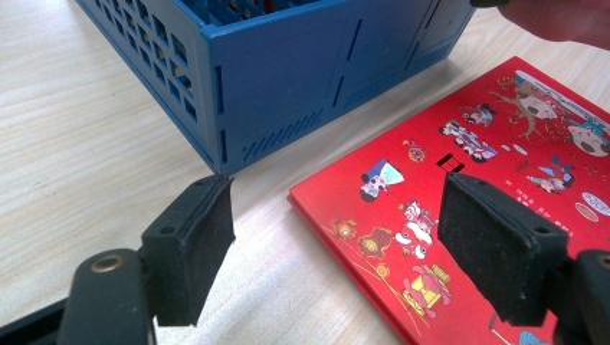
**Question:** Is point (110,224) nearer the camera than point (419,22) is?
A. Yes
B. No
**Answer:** A.

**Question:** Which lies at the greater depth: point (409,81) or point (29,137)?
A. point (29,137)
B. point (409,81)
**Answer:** B.

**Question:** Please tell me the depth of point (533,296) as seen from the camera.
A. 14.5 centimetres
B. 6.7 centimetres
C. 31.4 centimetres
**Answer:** B.

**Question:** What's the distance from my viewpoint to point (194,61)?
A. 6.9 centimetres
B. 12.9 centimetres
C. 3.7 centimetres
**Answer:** B.

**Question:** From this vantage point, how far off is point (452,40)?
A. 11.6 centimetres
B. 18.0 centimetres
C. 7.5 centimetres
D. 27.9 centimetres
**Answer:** D.

